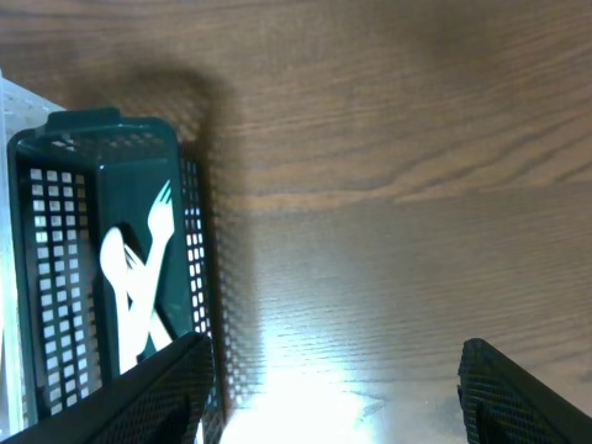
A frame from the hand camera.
1. How big is the sideways gap from the hand to the black container at (94, 162), and which way?
0.22 m left.
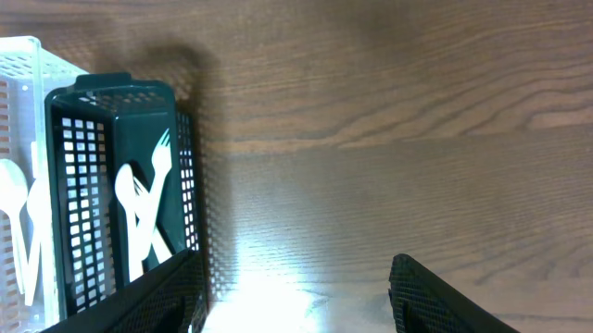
2. How big is the sideways gap from the hand to the white basket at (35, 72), and which way?
0.25 m left.
